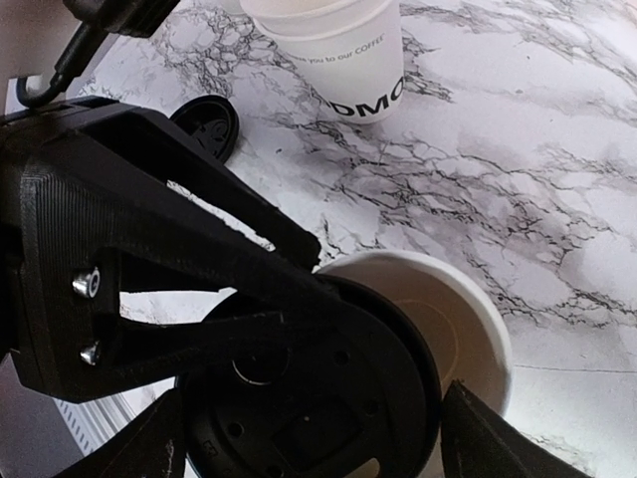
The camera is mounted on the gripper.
How much reach is still needed along the approach axis to get level with the black lid at x=209, y=119?
Ignoring sideways offset, the black lid at x=209, y=119 is ahead of the fingertips along the approach axis by 26.4 cm.
The paper cup at x=456, y=318: nearer than 4 cm to the end effector's fingertips? Reply YES or NO.
NO
how far left-right is the black lid at x=209, y=119 relative to the hand
Compared with the fingertips, the black lid at x=209, y=119 sits off to the side by 9.6 cm to the left.
